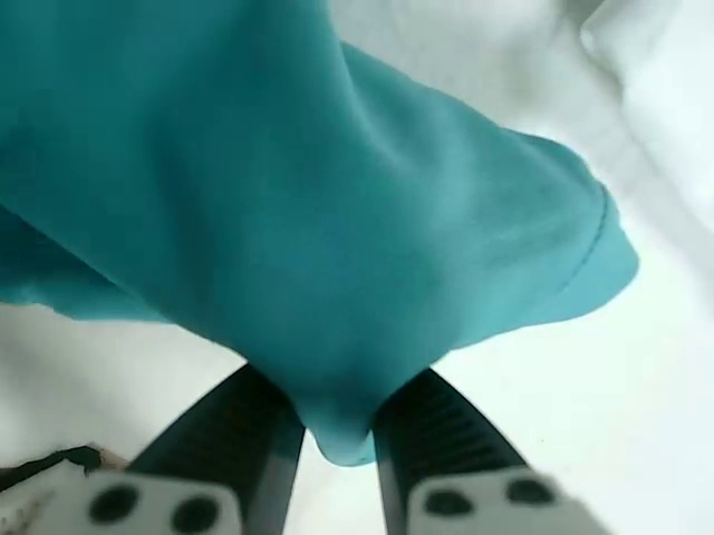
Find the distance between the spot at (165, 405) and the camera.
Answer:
22.5 cm
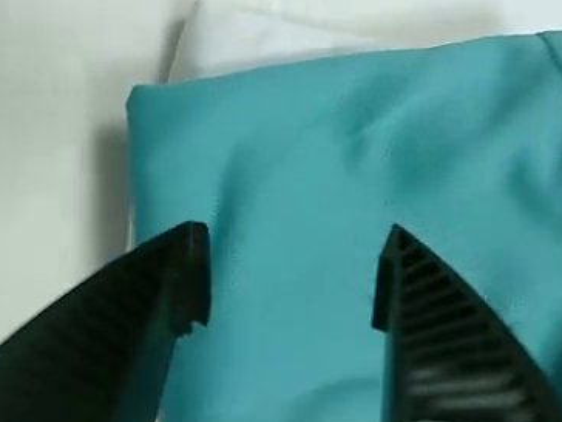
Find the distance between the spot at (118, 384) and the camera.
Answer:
9.3 cm
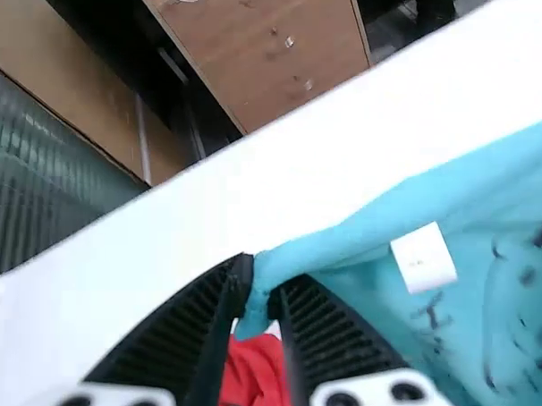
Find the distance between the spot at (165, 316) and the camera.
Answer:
9.8 cm
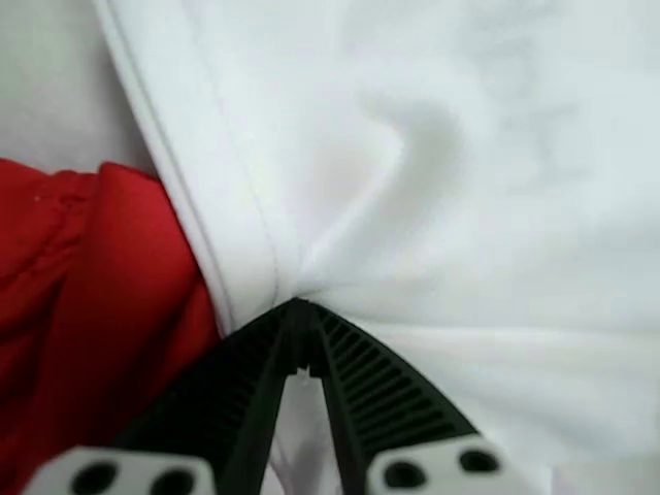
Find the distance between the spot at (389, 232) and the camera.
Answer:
16.0 cm
